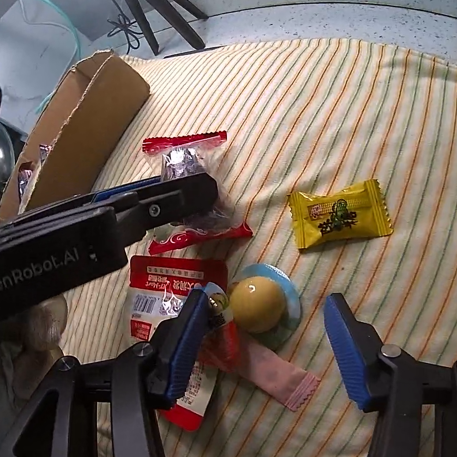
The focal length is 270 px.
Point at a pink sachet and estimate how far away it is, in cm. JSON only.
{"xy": [280, 376], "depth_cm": 12.0}
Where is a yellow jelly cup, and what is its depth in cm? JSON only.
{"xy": [258, 306], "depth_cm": 11.9}
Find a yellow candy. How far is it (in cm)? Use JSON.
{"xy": [338, 216], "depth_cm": 12.3}
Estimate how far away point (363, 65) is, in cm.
15.4
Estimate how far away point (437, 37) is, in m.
0.175
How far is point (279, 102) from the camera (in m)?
0.169
